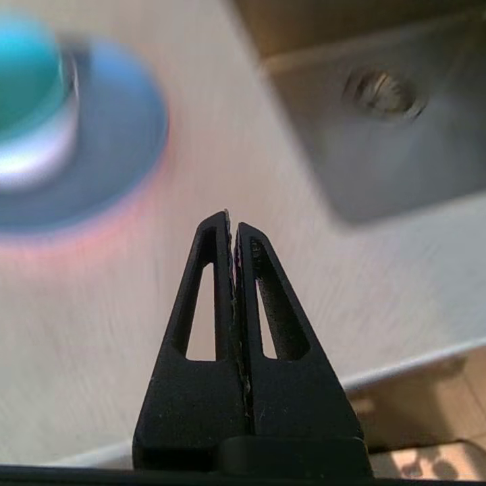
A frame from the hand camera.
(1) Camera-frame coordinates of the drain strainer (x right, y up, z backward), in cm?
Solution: (29.3, 22.5, -64.2)
